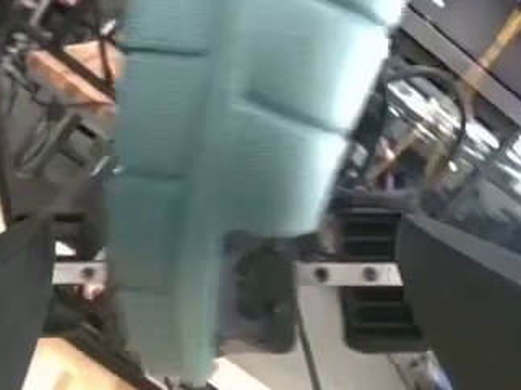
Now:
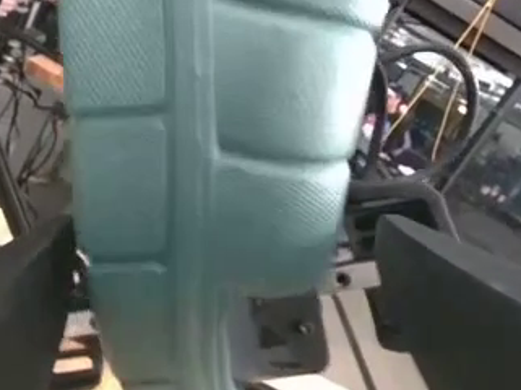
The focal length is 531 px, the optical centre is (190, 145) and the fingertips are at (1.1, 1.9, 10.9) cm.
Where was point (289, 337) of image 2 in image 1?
[262, 315]
